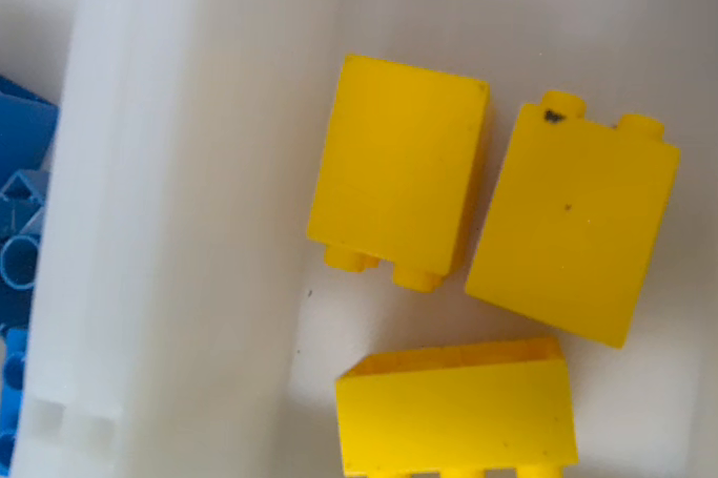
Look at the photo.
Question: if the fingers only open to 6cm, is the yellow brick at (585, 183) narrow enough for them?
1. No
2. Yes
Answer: 2.

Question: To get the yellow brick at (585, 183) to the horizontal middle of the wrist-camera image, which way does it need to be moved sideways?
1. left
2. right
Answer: 1.

